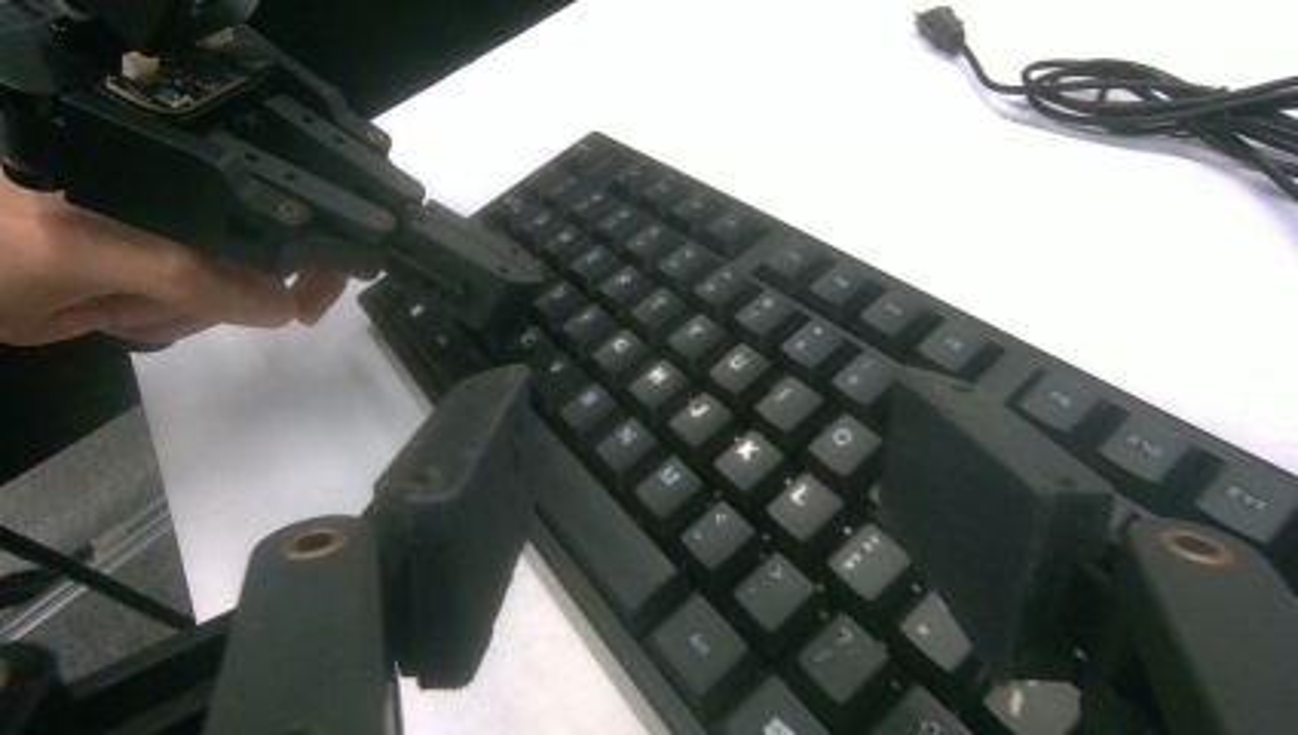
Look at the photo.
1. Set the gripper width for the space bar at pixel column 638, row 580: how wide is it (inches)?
approximately 0.7 in
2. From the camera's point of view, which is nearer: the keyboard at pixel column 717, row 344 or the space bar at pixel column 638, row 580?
the space bar
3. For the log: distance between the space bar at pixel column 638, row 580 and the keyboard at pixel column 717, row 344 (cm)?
approximately 7.3 cm
